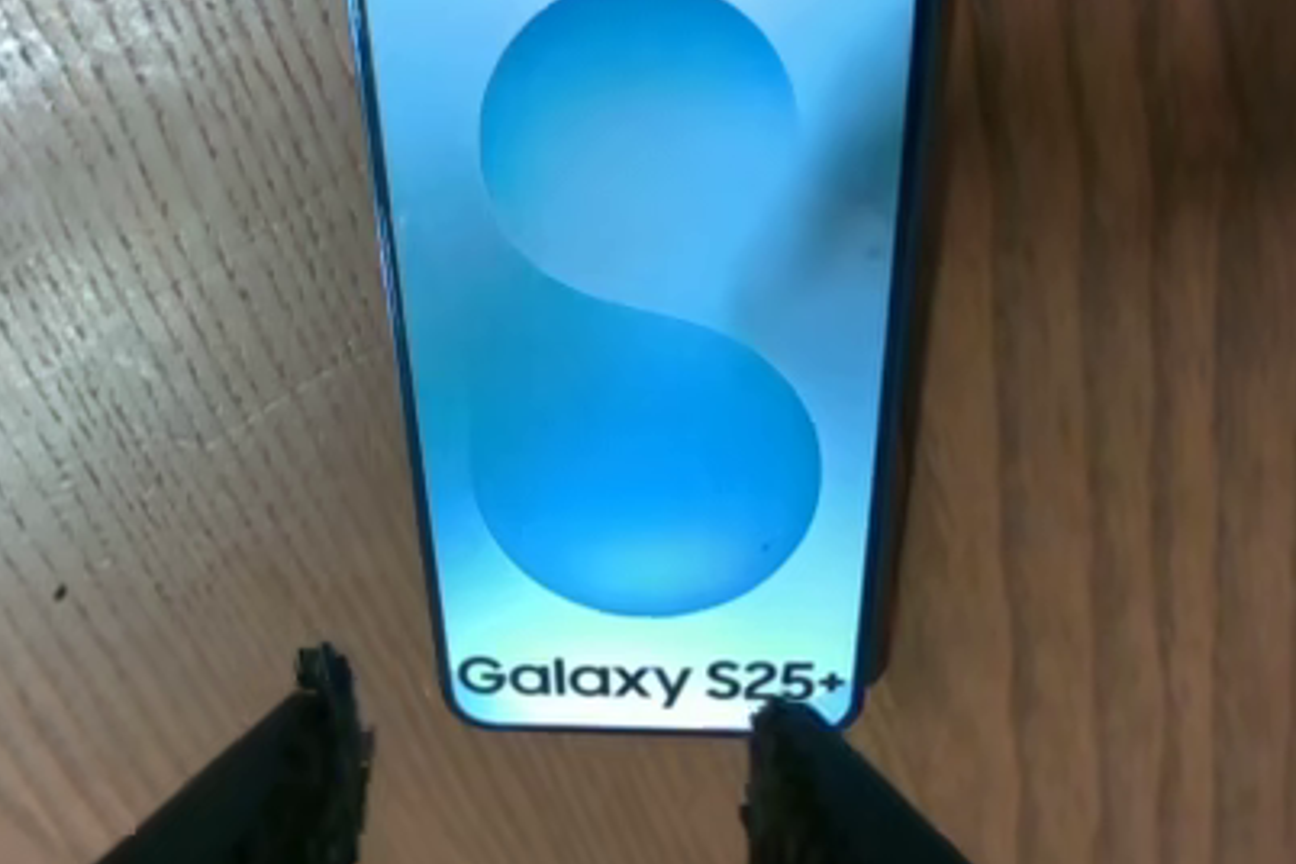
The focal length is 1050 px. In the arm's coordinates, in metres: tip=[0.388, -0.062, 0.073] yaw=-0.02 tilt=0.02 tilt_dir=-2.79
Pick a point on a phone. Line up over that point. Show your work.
Phone: at (643, 288)
Spot straight below the gripper: (559, 388)
Offset right in the image ≈ 0.013 m
Offset up in the image ≈ 0.016 m
Image right, in the arm's axes = (cos(yaw), sin(yaw)) = (cos(-0.02), sin(-0.02)) = (1.000, -0.020)
Image up, in the arm's axes = (-sin(yaw), cos(yaw)) = (0.020, 1.000)
Move = offset right · image right + offset up · image up = 0.013 · (1.000, -0.020) + 0.016 · (0.020, 1.000) = (0.013, 0.016) m
Goal = tip + move = (0.388, -0.062) + (0.013, 0.016) = (0.401, -0.046) m
Length of the move = √(0.013² + 0.016²) = 0.021 m
Already lined up (within 0.02 m)? 0.021 ≥ 0.02, so no
